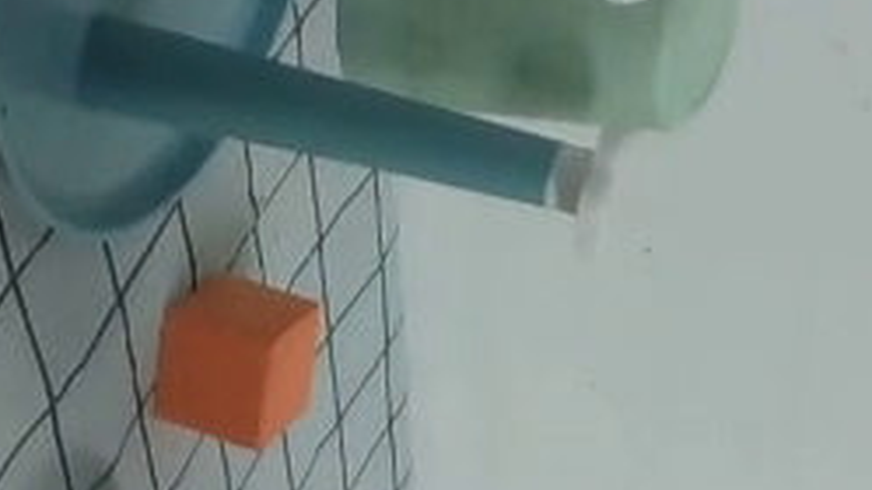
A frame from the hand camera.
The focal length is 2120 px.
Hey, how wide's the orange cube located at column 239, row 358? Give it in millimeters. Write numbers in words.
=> Fifty millimetres
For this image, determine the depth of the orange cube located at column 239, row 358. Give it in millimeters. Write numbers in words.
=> Six hundred twenty millimetres
